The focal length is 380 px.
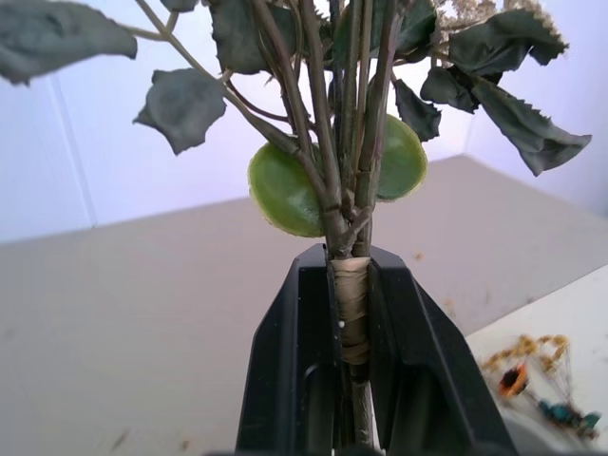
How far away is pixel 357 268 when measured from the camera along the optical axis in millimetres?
88

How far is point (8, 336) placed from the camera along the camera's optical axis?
384 millimetres

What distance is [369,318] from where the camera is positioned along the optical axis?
85mm

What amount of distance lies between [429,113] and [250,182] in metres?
0.059

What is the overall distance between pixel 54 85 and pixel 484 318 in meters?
0.588

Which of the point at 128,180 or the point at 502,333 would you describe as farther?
the point at 128,180

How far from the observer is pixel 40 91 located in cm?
44.1

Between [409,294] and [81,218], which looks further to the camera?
[81,218]

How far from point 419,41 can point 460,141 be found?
86.2cm

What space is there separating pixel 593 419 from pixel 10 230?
71.0 cm

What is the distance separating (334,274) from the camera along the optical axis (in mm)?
87

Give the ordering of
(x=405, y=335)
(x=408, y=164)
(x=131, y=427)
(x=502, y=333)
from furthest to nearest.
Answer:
(x=502, y=333)
(x=131, y=427)
(x=408, y=164)
(x=405, y=335)

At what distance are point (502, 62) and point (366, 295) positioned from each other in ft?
0.228

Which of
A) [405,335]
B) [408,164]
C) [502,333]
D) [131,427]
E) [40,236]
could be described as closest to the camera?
[405,335]

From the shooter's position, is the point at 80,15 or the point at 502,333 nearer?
the point at 80,15

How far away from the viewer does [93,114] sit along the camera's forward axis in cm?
48.1

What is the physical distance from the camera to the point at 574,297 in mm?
493

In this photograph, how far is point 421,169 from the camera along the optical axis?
87 millimetres

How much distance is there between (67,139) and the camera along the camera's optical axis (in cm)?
48.4

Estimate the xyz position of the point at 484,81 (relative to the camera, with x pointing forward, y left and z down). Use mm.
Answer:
(98, -48, -40)

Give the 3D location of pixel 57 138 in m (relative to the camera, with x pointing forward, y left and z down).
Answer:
(0.478, 0.321, -0.120)

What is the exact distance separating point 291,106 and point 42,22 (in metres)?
0.051

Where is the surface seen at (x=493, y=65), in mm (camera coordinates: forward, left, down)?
(96, -49, -43)
